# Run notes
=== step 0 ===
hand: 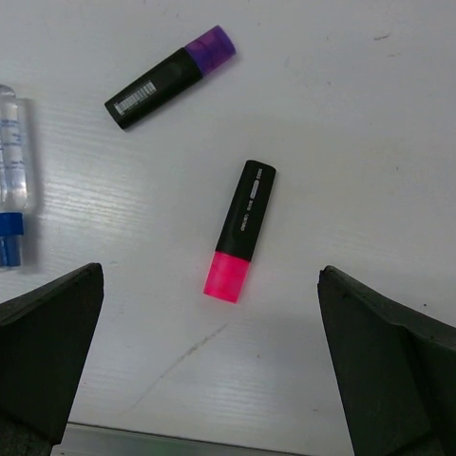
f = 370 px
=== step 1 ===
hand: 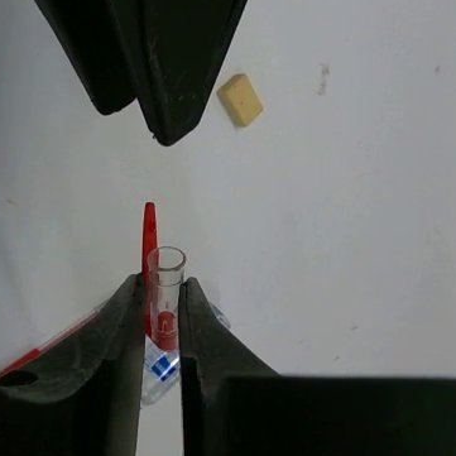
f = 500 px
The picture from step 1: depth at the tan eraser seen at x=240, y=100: 36.1 centimeters.
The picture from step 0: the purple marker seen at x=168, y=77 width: 2.6 centimeters.
